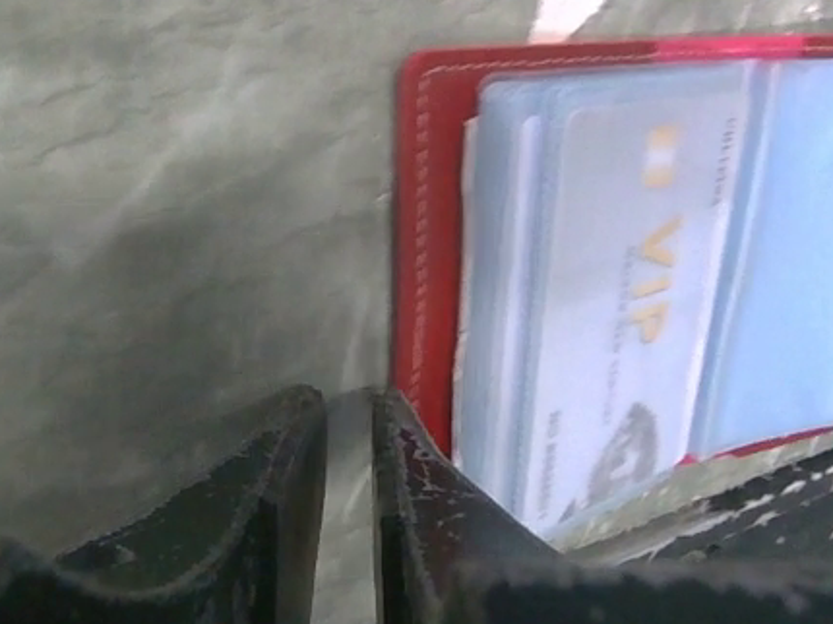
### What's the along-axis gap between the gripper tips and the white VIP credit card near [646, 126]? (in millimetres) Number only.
39

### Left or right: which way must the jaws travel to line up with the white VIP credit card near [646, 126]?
right

